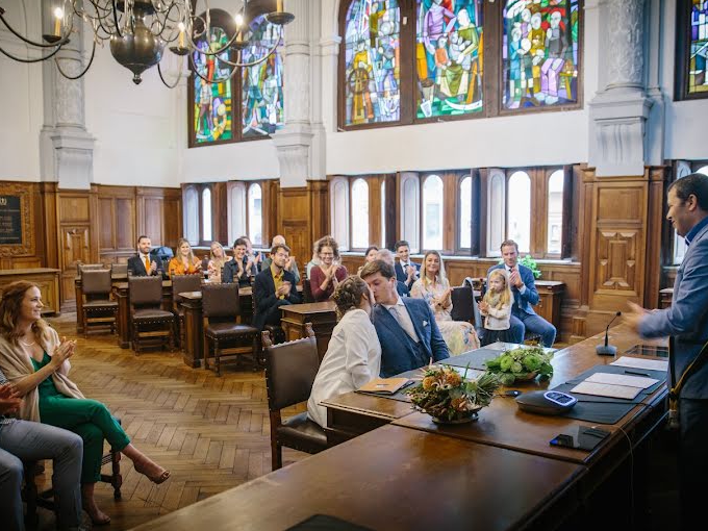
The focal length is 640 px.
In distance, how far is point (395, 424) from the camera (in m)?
2.52

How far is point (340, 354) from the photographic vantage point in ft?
11.2

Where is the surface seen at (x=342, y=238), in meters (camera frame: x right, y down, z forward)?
(-0.21, -0.47, 11.37)

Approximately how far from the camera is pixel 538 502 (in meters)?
1.78

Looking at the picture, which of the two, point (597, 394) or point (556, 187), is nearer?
point (597, 394)

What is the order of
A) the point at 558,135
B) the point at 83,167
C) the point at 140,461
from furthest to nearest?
the point at 83,167
the point at 558,135
the point at 140,461

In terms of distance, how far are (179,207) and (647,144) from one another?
9.48 m

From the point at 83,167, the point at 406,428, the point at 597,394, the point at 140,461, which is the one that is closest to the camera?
the point at 406,428

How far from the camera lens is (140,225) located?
13352mm

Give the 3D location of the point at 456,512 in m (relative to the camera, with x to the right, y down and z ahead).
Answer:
(0.28, 0.66, 1.72)

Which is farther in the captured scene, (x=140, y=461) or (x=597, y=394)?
(x=140, y=461)

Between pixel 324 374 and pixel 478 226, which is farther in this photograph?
pixel 478 226

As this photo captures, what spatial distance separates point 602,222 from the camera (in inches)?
330

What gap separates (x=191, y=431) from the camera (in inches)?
198

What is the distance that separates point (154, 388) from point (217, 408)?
3.37ft

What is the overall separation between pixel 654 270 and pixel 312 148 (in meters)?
5.79

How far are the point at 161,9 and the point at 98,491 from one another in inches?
157

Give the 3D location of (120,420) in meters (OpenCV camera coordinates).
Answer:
(-1.95, 1.29, 5.33)

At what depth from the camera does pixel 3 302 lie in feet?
11.0

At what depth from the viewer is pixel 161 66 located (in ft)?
44.4

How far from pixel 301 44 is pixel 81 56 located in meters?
4.30

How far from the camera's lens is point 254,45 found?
12593 millimetres

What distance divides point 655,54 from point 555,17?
1.55 meters
